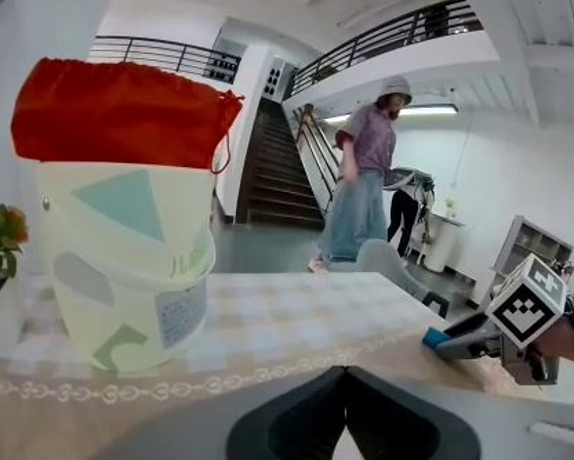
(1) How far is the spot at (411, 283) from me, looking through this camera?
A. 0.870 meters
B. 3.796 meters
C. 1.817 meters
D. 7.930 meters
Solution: A. 0.870 meters
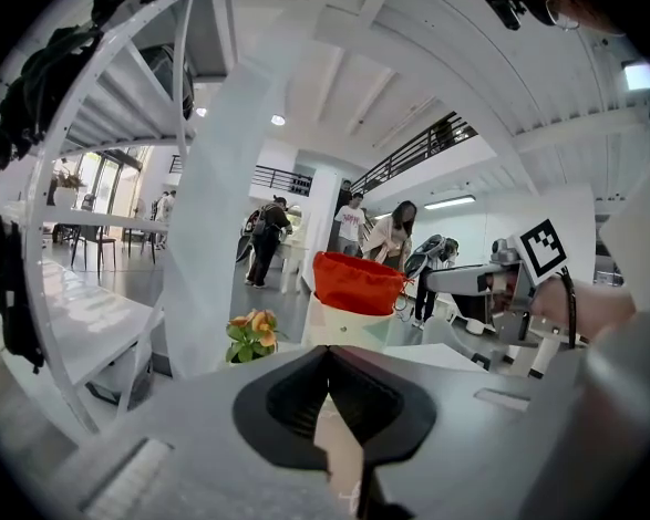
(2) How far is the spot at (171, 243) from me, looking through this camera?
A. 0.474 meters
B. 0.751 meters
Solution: A. 0.474 meters
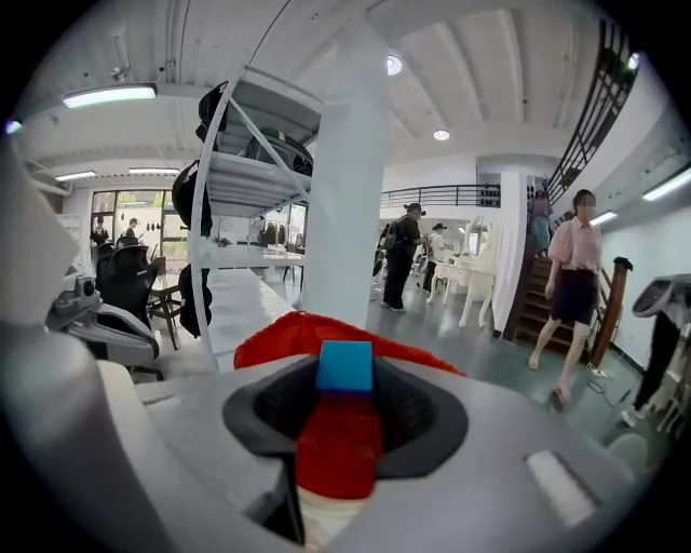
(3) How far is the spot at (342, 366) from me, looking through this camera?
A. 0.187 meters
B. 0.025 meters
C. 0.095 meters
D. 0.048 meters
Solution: C. 0.095 meters
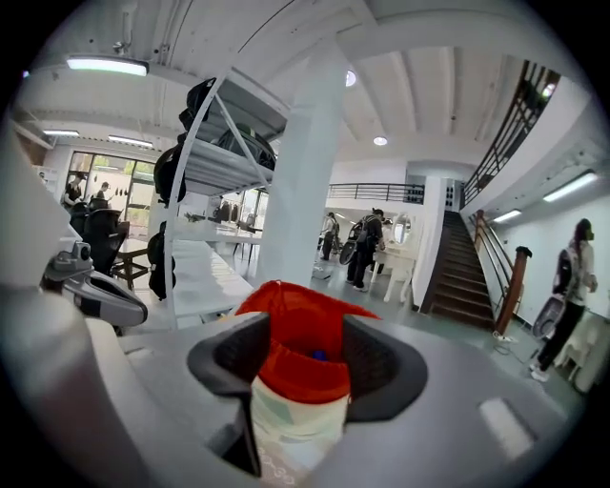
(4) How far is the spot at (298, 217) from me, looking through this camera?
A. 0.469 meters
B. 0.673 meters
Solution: B. 0.673 meters
